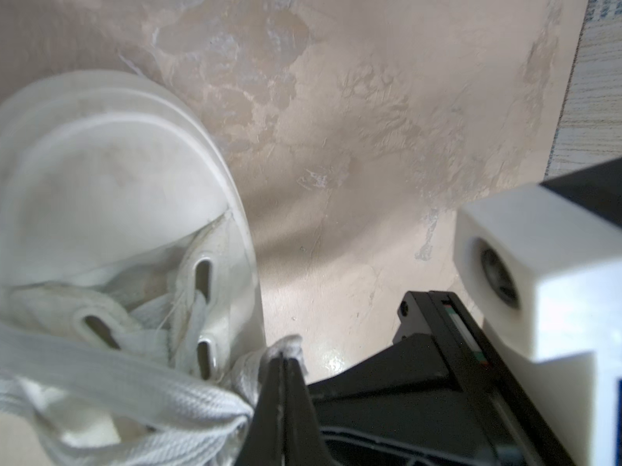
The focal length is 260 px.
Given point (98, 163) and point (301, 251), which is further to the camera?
point (301, 251)

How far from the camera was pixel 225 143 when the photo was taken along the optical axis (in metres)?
0.135

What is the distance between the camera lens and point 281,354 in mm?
106

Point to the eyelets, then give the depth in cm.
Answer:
(203, 278), 9.5 cm

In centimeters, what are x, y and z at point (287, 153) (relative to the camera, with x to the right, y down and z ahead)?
(-1.6, -4.6, 16.0)

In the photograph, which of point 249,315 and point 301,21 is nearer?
point 249,315

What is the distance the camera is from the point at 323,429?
10.5 centimetres

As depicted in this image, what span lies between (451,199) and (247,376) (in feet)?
0.899

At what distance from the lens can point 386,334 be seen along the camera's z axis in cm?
29.7

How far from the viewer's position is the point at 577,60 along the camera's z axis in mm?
429

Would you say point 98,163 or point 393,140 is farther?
point 393,140

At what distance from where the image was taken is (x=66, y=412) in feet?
0.272

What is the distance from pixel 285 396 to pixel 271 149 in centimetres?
12.0

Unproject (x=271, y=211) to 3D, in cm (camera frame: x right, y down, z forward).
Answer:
(-2.6, -1.3, 16.5)

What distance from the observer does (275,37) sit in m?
0.136

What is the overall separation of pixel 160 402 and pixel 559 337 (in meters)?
0.111

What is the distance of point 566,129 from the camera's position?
464 millimetres

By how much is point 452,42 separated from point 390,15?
79 millimetres
